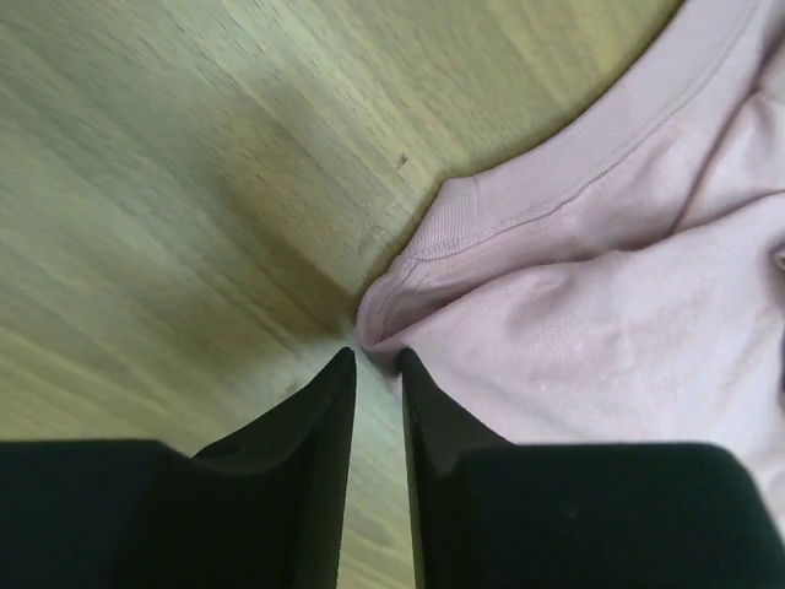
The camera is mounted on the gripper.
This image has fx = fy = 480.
- Is the pink cloth at 586,288 on the gripper's line, within 4.7 cm? (Y/N)
- N.
- Robot self-check: advance 4.1 cm in gripper direction; still short of the pink cloth at 586,288? (Y/N)
- N.
